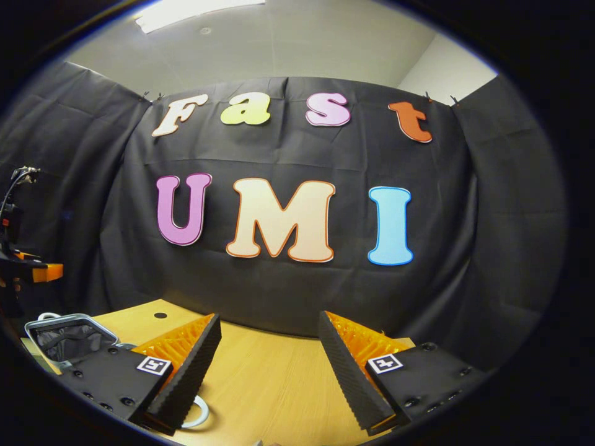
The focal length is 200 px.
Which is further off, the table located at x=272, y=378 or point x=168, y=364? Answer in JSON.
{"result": "table located at x=272, y=378"}

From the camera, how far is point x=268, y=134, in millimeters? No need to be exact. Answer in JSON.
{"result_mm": 747}

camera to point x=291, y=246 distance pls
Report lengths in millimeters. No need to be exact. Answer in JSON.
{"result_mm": 668}

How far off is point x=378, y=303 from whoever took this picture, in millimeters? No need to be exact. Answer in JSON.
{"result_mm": 631}

